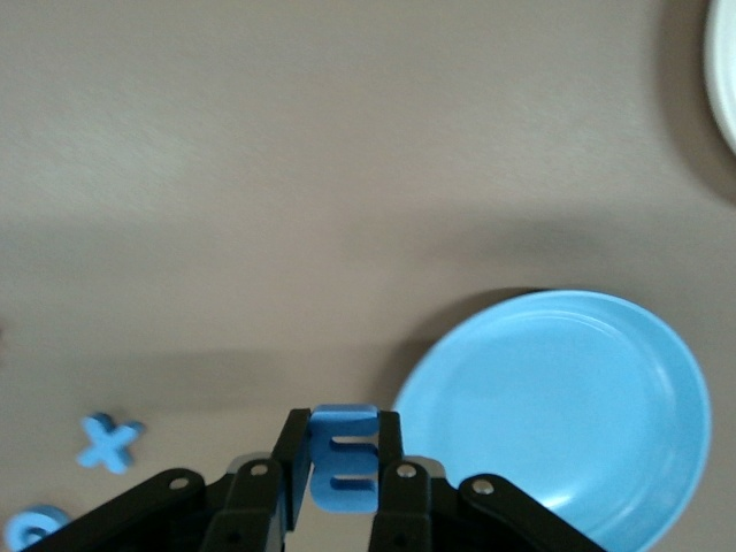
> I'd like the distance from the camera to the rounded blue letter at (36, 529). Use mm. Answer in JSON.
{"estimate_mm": 268}
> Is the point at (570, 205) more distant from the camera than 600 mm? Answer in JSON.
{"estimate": false}
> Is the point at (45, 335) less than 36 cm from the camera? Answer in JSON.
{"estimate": true}
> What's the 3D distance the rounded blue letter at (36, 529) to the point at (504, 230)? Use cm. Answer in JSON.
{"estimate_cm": 33.4}
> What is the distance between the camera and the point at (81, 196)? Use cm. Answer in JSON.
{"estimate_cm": 23.8}
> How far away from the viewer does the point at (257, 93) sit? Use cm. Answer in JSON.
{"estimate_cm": 23.6}
